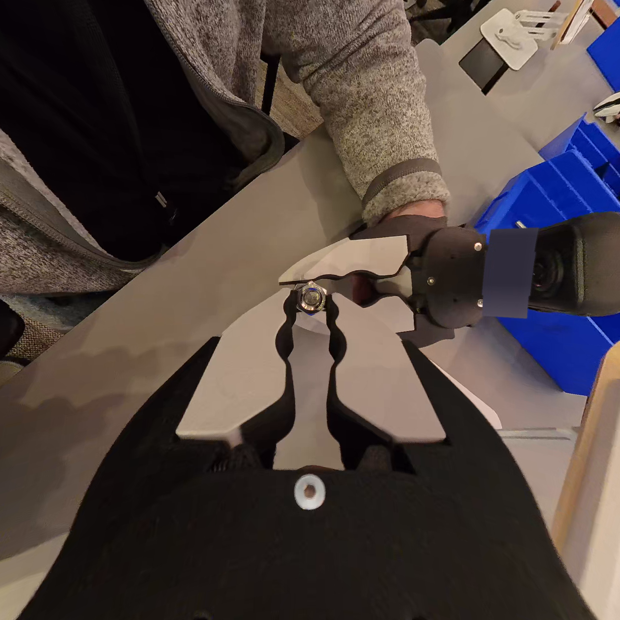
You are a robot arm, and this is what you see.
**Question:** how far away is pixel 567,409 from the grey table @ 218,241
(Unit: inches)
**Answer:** 21.6 inches

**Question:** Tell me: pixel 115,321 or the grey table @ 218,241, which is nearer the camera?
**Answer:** Pixel 115,321

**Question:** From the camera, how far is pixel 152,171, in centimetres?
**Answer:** 22.6 centimetres

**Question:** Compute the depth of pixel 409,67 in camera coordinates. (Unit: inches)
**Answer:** 10.5 inches

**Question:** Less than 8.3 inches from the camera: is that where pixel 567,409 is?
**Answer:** No

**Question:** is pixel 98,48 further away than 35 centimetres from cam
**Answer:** No

